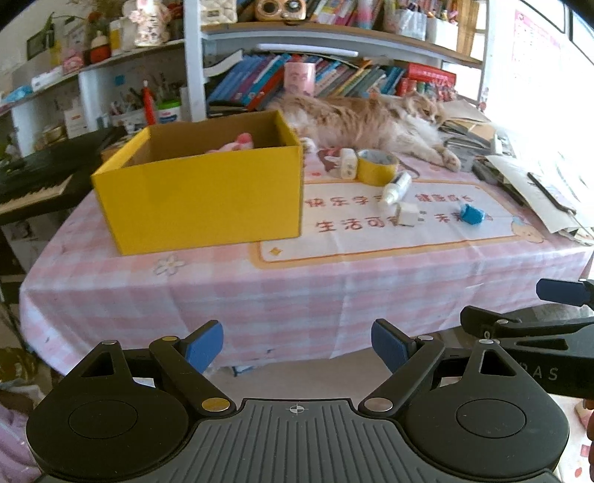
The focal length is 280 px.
### Quick one: depth of the spot at [129, 131]?
(A) 44.6 inches (B) 18.0 inches (C) 28.3 inches
(C) 28.3 inches

### For the log: distance between the spot at [390, 281] and the spot at [147, 334]?
(A) 6.9 inches (B) 3.8 inches (C) 12.5 inches
(C) 12.5 inches

### the spot at [147, 391] further from lens than the spot at [390, 281]
(A) No (B) Yes
(A) No

